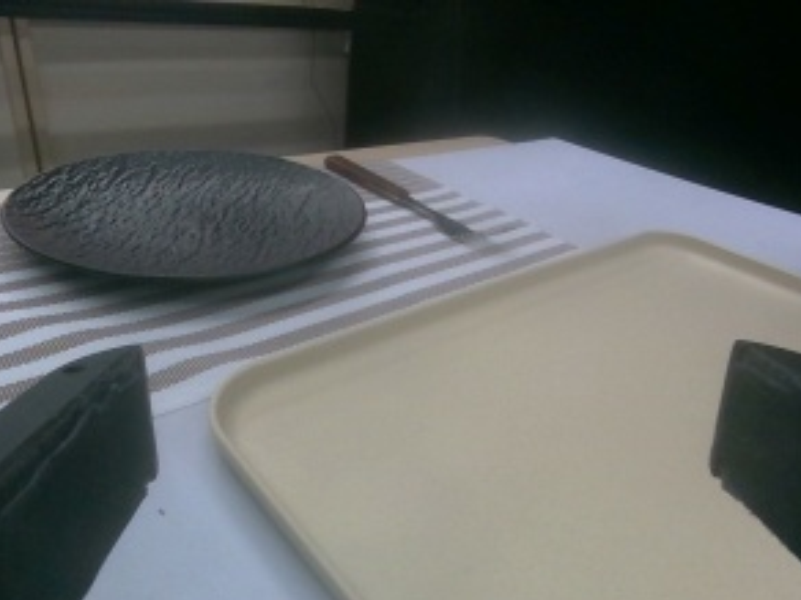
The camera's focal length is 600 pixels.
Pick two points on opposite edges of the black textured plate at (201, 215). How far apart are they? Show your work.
Real span ≈ 20.2 cm
Edge pixels: (4, 216), (363, 216)
Span in pixels = 363 − 4 = 359 px
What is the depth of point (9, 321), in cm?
27.4
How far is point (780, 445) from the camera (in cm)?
7.7
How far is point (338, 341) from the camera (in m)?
0.273
